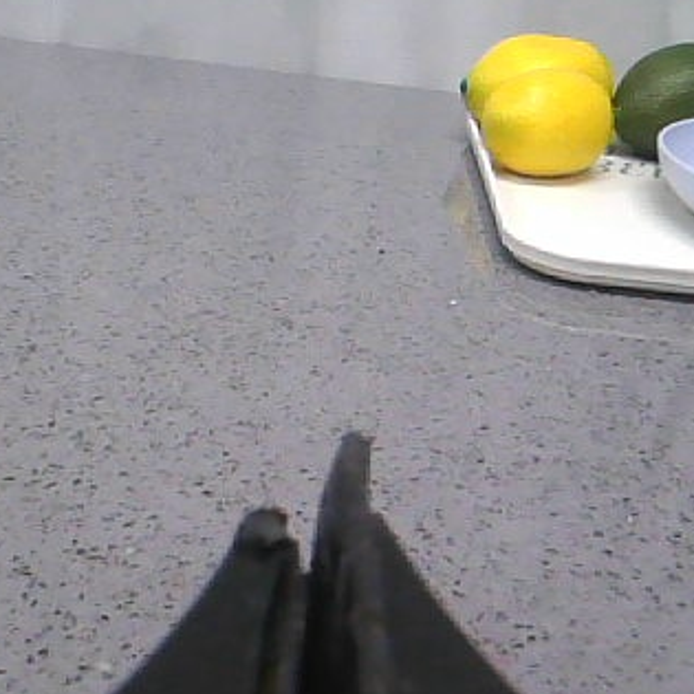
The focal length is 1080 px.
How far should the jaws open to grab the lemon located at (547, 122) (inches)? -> roughly 2.6 inches
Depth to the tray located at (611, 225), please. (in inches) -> I'd estimate 20.1 inches.
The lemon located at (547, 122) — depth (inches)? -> 21.3 inches.
